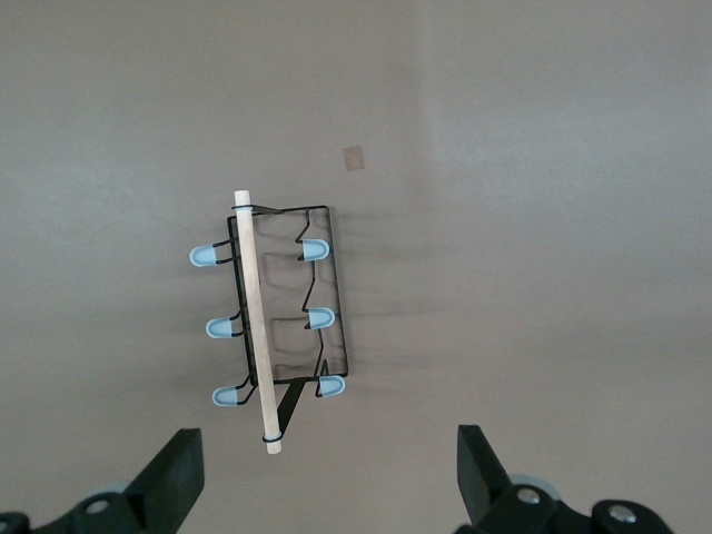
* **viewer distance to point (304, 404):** 58.3 centimetres
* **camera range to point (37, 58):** 53.7 centimetres
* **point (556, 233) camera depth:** 55.2 centimetres
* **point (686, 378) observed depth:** 57.0 centimetres
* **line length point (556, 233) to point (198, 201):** 46.3 centimetres
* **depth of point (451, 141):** 54.2 centimetres
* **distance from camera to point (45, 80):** 54.0 centimetres
